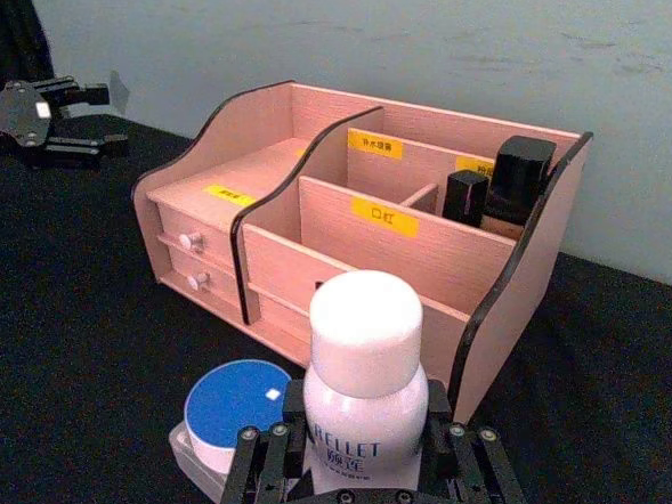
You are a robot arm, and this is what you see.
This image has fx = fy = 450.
Query: Along the viewing direction, how far away is the tiered storage box at [324, 217]?
(A) 697 millimeters
(B) 323 millimeters
Result: (B) 323 millimeters
Query: closest to cam between point [154, 298] and the watermelon frost at [235, 407]?
(A) the watermelon frost at [235, 407]
(B) point [154, 298]
Result: (A) the watermelon frost at [235, 407]
Query: Which is farther away in this picture, point [27, 287] or the facial cleanser at [363, 397]?
(A) the facial cleanser at [363, 397]
(B) point [27, 287]
Result: (B) point [27, 287]
Query: I'd like the distance from the camera to point [103, 25].
(A) 3419 millimeters
(B) 735 millimeters
(C) 7377 millimeters
(D) 1585 millimeters
Result: (B) 735 millimeters
Query: Of the two, point [437, 403] and point [72, 389], which one is farther back?
(A) point [72, 389]
(B) point [437, 403]
Result: (A) point [72, 389]
Query: Estimate the camera's range to point [23, 363].
(A) 312 millimeters
(B) 625 millimeters
Result: (A) 312 millimeters
Query: distance from camera to point [660, 46]?
(A) 327 millimeters
(B) 157 millimeters
(C) 227 millimeters
(D) 109 millimeters
Result: (A) 327 millimeters
Query: Report the point-to-point distance between the tiered storage box at [324, 217] and the watermelon frost at [235, 407].
(A) 107 millimeters
(B) 308 millimeters
(C) 152 millimeters
(D) 217 millimeters
Result: (C) 152 millimeters
